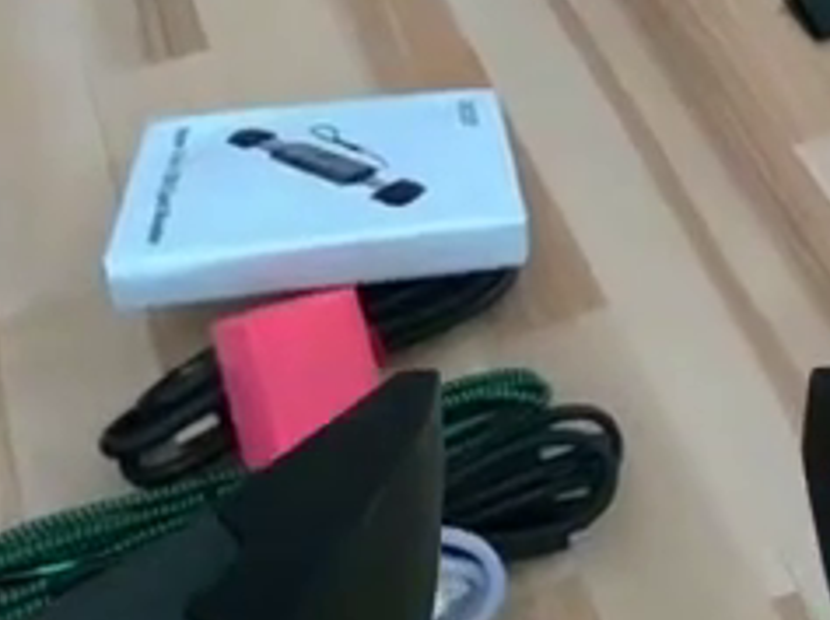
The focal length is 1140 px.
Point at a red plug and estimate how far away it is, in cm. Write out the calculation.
Pixel: (295, 348)
Endpoints: (228, 395), (375, 358)
Size in the image = √((375 − 228)² + (395 − 358)²) = 152 px
Physical size ≈ 3.8 cm
Depth = focal length × physical size ÷ size in the image = 1140 × 3.8 ÷ 152 = 28.5 cm
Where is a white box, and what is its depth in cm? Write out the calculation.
Pixel: (288, 197)
Endpoints: (121, 216), (517, 172)
Size in the image = √((517 − 121)² + (216 − 172)²) = 398 px
Physical size ≈ 11.5 cm
Depth = focal length × physical size ÷ size in the image = 1140 × 11.5 ÷ 398 = 32.9 cm
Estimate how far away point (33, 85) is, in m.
0.40
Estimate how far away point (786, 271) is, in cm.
36.6
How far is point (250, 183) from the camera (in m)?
0.34
